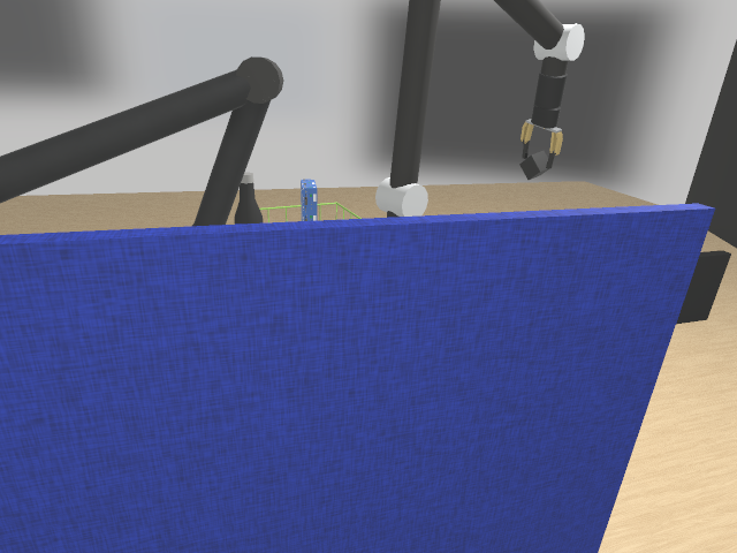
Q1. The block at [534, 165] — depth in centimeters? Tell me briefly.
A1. About 132.4 centimetres.

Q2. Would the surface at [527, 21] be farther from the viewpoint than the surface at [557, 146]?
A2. nope

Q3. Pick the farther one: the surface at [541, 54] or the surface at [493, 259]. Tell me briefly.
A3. The surface at [541, 54] is the farther one.

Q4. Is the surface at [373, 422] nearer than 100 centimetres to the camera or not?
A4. yep

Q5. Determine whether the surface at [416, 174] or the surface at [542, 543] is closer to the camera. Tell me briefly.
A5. The surface at [542, 543] is closest.

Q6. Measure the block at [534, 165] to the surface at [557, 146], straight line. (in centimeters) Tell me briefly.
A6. Looks like 8.1 centimetres.

